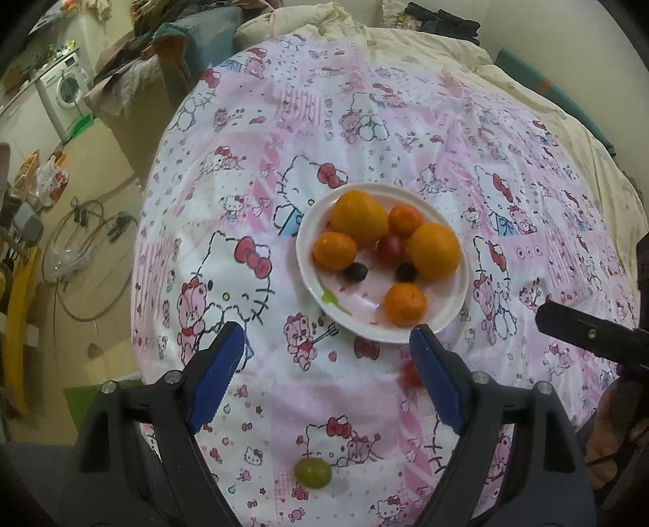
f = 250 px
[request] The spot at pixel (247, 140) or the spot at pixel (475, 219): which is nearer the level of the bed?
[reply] spot at pixel (247, 140)
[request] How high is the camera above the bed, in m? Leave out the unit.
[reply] 0.229
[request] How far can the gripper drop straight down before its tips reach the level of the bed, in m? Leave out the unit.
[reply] 0.098
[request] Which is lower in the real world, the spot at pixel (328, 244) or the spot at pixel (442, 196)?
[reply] spot at pixel (442, 196)
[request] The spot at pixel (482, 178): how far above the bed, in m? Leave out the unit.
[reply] 0.021
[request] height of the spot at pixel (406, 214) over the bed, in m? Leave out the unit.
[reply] 0.022
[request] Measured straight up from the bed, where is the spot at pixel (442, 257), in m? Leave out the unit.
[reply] 0.039
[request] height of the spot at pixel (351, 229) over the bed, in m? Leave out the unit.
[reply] 0.020
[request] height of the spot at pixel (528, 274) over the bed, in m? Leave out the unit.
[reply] 0.018
